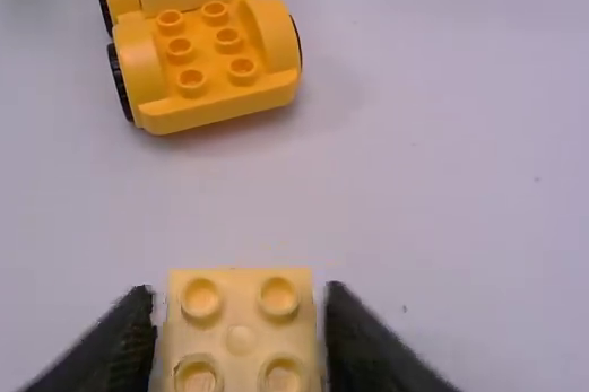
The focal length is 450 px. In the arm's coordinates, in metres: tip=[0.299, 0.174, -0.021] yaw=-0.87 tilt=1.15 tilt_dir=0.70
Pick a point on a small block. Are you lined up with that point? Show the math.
Small block: pixel (241, 367)
Spot straight below the gripper: (239, 310)
Gap right in the image ≈ 0.000 m
Gap up in the image ≈ -0.011 m
Image right, in the arm's axes = (cos(yaw), sin(yaw)) = (cos(-0.87), sin(-0.87)) = (0.645, -0.764)
Image up, in the arm's axes = (-sin(yaw), cos(yaw)) = (0.764, 0.645)
Move = gap right × image right + gap up × image up = 0.000 × (0.645, -0.764) + (-0.011) × (0.764, 0.645) = (-0.008, -0.007) m
Goal = tip + move = (0.299, 0.174) + (-0.008, -0.007) = (0.291, 0.167) m
Distance to move = √((-0.008)² + (-0.007)²) = 0.011 m
Lined up (within 0.02 m)? 0.011 < 0.02, so yes
